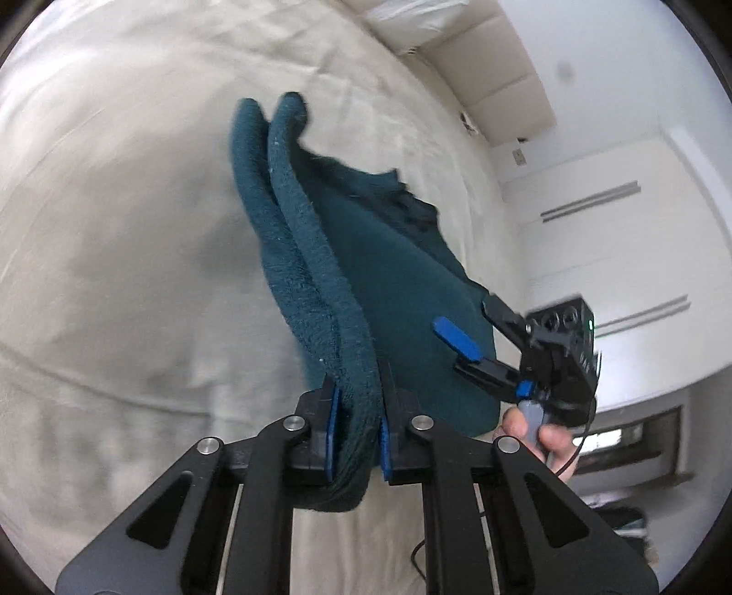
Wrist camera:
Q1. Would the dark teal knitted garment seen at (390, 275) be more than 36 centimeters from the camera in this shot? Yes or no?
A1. no

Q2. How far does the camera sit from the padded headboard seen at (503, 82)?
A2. The depth of the padded headboard seen at (503, 82) is 120 centimeters.

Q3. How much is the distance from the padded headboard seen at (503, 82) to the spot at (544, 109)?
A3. In the real scene, the padded headboard seen at (503, 82) and the spot at (544, 109) are separated by 42 centimeters, point to point.

